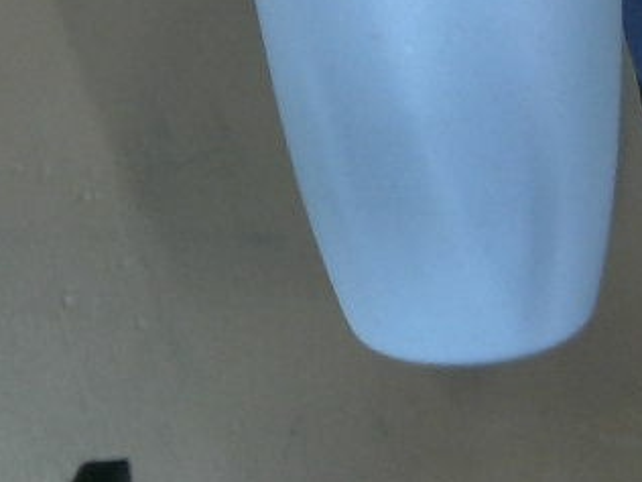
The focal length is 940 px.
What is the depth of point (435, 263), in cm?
18.1
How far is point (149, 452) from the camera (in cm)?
23.2
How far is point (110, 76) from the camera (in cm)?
22.9
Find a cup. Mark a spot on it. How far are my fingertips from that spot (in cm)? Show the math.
Where the fingertips would meet: at (413, 477), depth ≈ 16.0 cm
Cup: at (431, 53), depth ≈ 17.5 cm
Forward = object depth - fingertip depth = 17.5 - 16.0 = 1.5 cm
Right of the fingertips ≈ 0.4 cm
Down from the fingertips ≈ -7.3 cm
Total distance = √(forward² + right² + down²) = √(1.5² + 0.4² + (-7.3)²) = 7.5 cm
